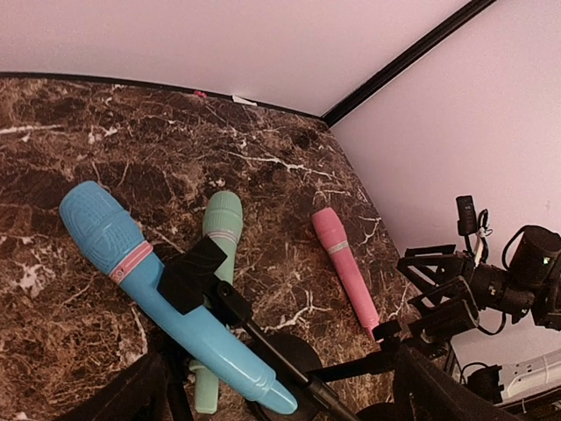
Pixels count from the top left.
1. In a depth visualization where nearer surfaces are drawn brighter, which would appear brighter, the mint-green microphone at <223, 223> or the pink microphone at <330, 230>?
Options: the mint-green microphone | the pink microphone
the mint-green microphone
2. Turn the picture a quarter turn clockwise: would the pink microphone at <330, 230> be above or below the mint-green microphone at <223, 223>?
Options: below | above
below
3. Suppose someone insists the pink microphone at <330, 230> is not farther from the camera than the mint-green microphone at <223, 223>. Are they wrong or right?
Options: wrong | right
wrong
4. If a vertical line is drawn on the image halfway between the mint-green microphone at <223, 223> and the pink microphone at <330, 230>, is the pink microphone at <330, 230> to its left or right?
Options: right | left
right
